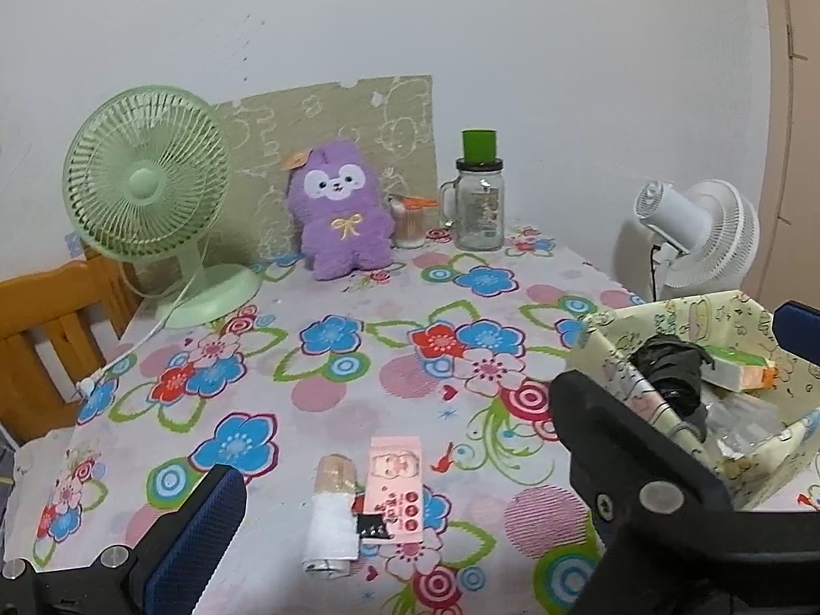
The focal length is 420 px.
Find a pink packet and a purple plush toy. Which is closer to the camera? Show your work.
Pink packet: at (394, 488), depth ≈ 27.9 cm
Purple plush toy: at (340, 212), depth ≈ 56.1 cm
Comparison: 27.9 < 56.1
Closer: pink packet
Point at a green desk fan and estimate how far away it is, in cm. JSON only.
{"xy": [149, 190], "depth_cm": 36.8}
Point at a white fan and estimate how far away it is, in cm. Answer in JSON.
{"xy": [698, 237], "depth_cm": 68.9}
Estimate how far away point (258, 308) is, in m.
0.535
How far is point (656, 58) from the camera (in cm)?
64.5
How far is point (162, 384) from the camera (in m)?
0.411
